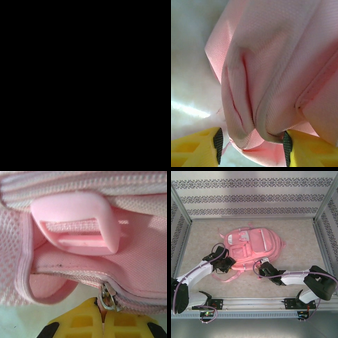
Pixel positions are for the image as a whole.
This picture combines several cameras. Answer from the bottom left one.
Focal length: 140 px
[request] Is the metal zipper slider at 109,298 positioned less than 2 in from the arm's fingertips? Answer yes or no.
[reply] yes
